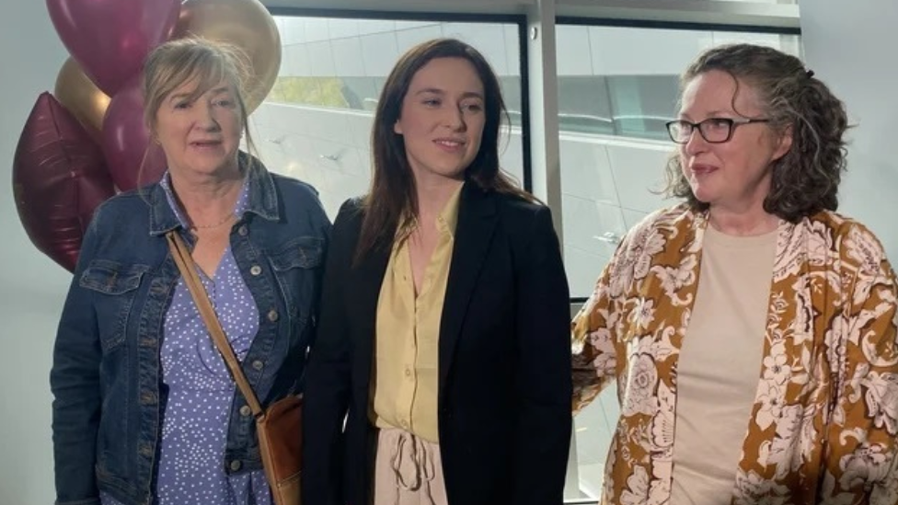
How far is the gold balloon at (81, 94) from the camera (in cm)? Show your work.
Endpoints: (68, 57), (96, 140)
Physical span: about 20.4 cm
Span in pixels = sqrt((96 - 68)^2 + (140 - 57)^2) = 88 px
Focal length: about 850 px
Depth = focal length * physical span / span in pixels = 850 * 20.4 / 88 = 197.0 cm
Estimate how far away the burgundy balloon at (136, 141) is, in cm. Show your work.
Endpoints: (127, 83), (156, 181)
Physical span: about 22.1 cm
Span in pixels = sqrt((156 - 127)^2 + (181 - 83)^2) = 102 px
Depth = focal length * physical span / span in pixels = 850 * 22.1 / 102 = 184.2 cm
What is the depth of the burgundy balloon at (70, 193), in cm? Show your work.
Endpoints: (45, 92), (72, 271)
Physical span: about 39.7 cm
Span in pixels = sqrt((72 - 45)^2 + (271 - 92)^2) = 181 px
Depth = focal length * physical span / span in pixels = 850 * 39.7 / 181 = 186.4 cm
